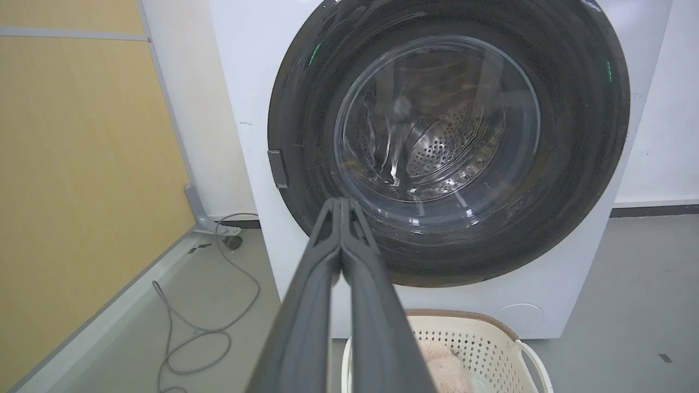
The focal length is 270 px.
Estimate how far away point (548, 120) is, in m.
0.368
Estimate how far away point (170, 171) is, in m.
0.958
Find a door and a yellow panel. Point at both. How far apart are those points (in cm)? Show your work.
Door: at (573, 164), depth ≈ 36.4 cm
Yellow panel: at (82, 191), depth ≈ 67.4 cm
Difference in the image plane ≈ 100.6 cm
Depth difference = 67.4 − 36.4 = 31.0 cm
Distance = √(difference in the image plane² + depth difference²) = √(100.6² + 31.0²) = 105.3 cm
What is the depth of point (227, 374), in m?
0.598
